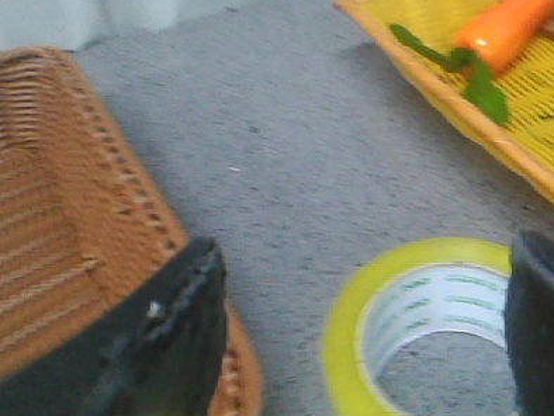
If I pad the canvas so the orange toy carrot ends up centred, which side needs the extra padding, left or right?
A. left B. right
B.
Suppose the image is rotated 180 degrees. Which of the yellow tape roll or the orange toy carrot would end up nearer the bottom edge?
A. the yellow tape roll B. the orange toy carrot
B.
